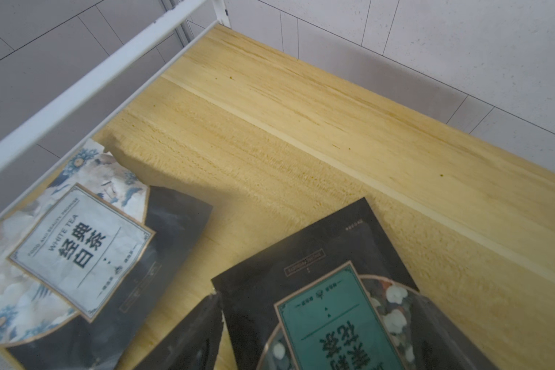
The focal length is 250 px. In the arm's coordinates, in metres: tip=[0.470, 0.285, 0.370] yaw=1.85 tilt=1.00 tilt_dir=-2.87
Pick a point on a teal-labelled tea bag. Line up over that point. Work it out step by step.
Teal-labelled tea bag: at (327, 313)
Where the gripper would land: (316, 306)
Error right in the picture ≈ 0.005 m
Error up in the picture ≈ -0.002 m
Picture right, in the arm's axes = (cos(yaw), sin(yaw)) = (cos(1.85), sin(1.85)) = (-0.276, 0.961)
Picture up, in the arm's axes = (-sin(yaw), cos(yaw)) = (-0.961, -0.276)
Move = error right * picture right + error up * picture up = 0.005 * (-0.276, 0.961) + (-0.002) * (-0.961, -0.276) = (0.001, 0.005) m
Goal = tip + move = (0.470, 0.285) + (0.001, 0.005) = (0.471, 0.290) m
Length of the move = sqrt(0.001^2 + 0.005^2) = 0.005 m
Lined up to begin with (within 0.02 m)? 0.005 < 0.02, so yes
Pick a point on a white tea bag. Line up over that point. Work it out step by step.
White tea bag: at (77, 249)
Where the gripper would land: (316, 306)
Error right in the picture ≈ -0.104 m
Error up in the picture ≈ 0.019 m
Picture right, in the arm's axes = (cos(yaw), sin(yaw)) = (cos(1.85), sin(1.85)) = (-0.276, 0.961)
Picture up, in the arm's axes = (-sin(yaw), cos(yaw)) = (-0.961, -0.276)
Move = error right * picture right + error up * picture up = -0.104 * (-0.276, 0.961) + 0.019 * (-0.961, -0.276) = (0.010, -0.105) m
Goal = tip + move = (0.470, 0.285) + (0.010, -0.105) = (0.480, 0.180) m
Length of the move = sqrt(0.010^2 + (-0.105)^2) = 0.105 m
Lined up to begin with (within 0.02 m)? 0.105 >= 0.02, so no
